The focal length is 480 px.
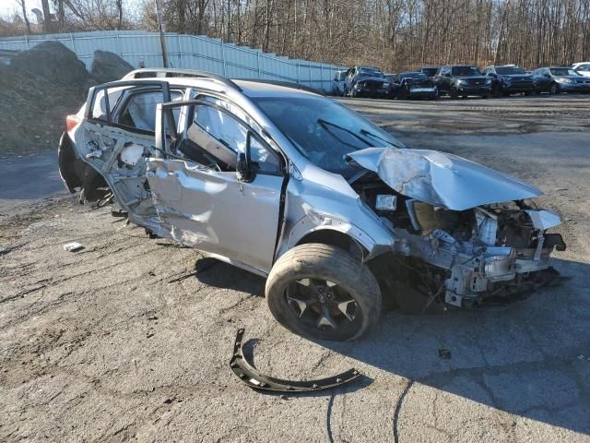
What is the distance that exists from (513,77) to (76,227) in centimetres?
2530

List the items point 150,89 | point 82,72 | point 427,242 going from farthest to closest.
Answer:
point 82,72, point 150,89, point 427,242

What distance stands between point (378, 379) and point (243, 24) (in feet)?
125

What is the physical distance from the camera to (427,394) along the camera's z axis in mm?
2959

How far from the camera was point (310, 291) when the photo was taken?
139 inches

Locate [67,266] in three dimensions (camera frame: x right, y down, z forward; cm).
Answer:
(-234, 46, 499)

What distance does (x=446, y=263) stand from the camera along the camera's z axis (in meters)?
3.26

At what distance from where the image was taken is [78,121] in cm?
560

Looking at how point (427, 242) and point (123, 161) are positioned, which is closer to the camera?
point (427, 242)

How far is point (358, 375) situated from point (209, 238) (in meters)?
1.74

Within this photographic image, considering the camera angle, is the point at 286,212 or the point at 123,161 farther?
the point at 123,161

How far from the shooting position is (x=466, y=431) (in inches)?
104

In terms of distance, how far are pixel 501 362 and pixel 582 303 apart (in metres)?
1.24

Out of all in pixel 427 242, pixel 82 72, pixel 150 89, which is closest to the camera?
pixel 427 242

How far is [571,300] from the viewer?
4031mm

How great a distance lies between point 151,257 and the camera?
203 inches

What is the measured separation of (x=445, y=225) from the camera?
3.52 m

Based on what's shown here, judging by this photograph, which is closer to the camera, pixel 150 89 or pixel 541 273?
pixel 541 273

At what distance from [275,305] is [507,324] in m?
1.79

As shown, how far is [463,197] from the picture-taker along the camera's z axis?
330 cm

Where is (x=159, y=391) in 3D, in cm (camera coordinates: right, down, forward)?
(-84, 106, 303)

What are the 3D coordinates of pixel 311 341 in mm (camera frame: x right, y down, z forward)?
(119, 878, 3557)

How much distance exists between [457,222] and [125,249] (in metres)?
3.60
